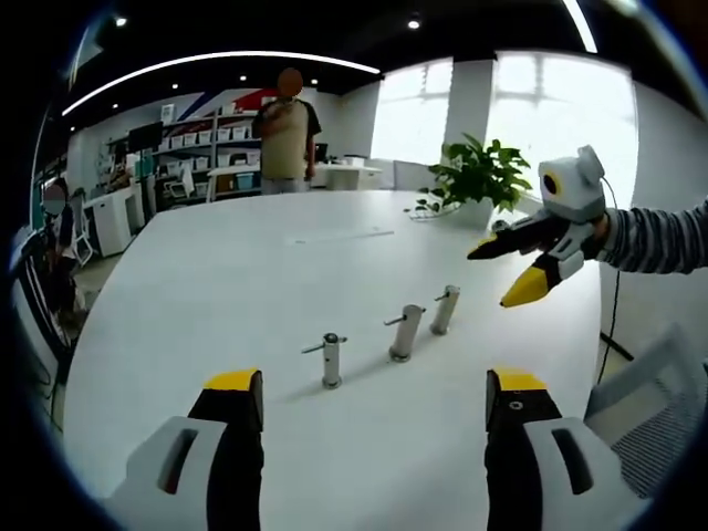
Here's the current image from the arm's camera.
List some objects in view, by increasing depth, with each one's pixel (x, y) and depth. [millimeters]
1. metal cylinder with pin: [331, 379]; 199 mm
2. metal cylinder with pin: [401, 350]; 238 mm
3. white desk: [373, 335]; 277 mm
4. metal cylinder with pin: [439, 325]; 285 mm
5. green potted plant: [472, 179]; 737 mm
6. white storage bin: [228, 108]; 3301 mm
7. black monitor: [321, 149]; 3388 mm
8. white storage bin: [200, 164]; 3423 mm
9. white storage bin: [224, 134]; 3424 mm
10. white storage bin: [239, 132]; 3597 mm
11. white storage bin: [252, 157]; 3991 mm

